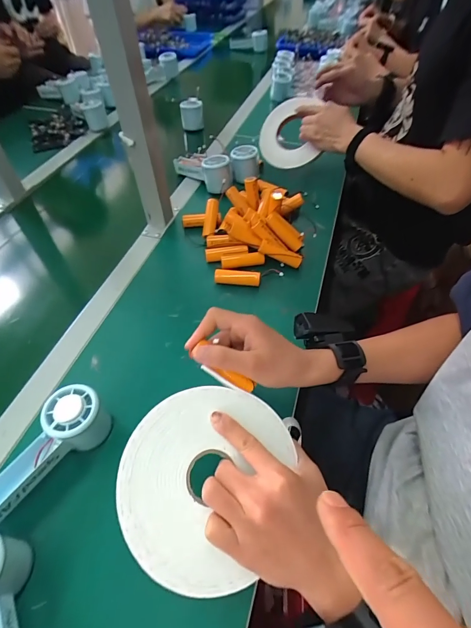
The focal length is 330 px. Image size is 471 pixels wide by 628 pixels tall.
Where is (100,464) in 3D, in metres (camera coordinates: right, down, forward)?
(-0.160, 0.178, 0.390)

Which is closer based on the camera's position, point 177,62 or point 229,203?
point 229,203

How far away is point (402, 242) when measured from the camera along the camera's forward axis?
0.76 meters

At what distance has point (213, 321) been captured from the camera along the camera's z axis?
0.33 m

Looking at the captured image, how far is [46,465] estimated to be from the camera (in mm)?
340

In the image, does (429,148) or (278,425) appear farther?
(429,148)

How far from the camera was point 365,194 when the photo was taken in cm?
65.7

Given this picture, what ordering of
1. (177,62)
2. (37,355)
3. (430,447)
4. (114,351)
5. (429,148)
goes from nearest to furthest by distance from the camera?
(430,447) < (114,351) < (429,148) < (37,355) < (177,62)

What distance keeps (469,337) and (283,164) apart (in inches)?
20.79

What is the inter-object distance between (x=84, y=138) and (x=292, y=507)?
3.259 ft

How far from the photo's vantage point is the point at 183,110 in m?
0.89

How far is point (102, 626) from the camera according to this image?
34.3 cm

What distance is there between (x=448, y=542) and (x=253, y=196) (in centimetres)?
54.4

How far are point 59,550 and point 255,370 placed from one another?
282 millimetres

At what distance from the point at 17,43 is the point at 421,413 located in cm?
135.8

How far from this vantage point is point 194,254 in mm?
576

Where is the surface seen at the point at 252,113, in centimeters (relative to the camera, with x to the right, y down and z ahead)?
(5.2, -60.8, 100.2)

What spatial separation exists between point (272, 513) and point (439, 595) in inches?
7.55

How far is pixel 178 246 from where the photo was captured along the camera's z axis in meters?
0.59

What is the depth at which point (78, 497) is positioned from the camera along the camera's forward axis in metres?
0.37

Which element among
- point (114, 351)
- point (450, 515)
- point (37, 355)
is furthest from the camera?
point (37, 355)

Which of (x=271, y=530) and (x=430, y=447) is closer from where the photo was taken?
(x=271, y=530)

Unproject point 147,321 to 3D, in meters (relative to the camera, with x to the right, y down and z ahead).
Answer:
(-0.127, 0.010, 0.479)
